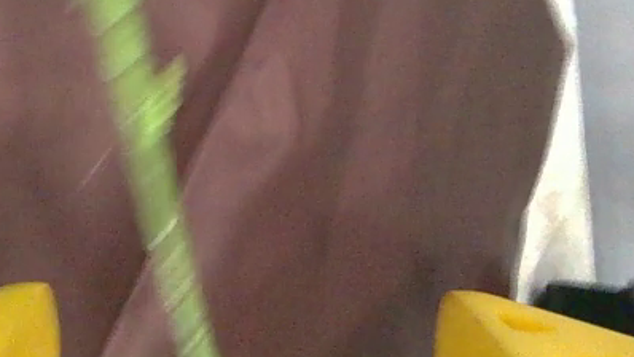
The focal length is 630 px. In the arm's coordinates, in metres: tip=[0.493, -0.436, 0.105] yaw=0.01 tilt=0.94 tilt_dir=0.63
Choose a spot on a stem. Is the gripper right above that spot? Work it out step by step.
Stem: at (118, 21)
Where the gripper would land: (2, 242)
Error right in the picture: about 0.031 m
Error up in the picture: about 0.055 m
Picture right, in the arm's axes = (cos(yaw), sin(yaw)) = (cos(0.01), sin(0.01)) = (1.000, 0.010)
Picture up, in the arm's axes = (-sin(yaw), cos(yaw)) = (-0.010, 1.000)
Move = error right * picture right + error up * picture up = 0.031 * (1.000, 0.010) + 0.055 * (-0.010, 1.000) = (0.030, 0.055) m
Goal = tip + move = (0.493, -0.436) + (0.030, 0.055) = (0.523, -0.381) m
Distance to move = sqrt(0.030^2 + 0.055^2) = 0.063 m
Lined up (within 0.02 m)? 0.063 >= 0.02, so no
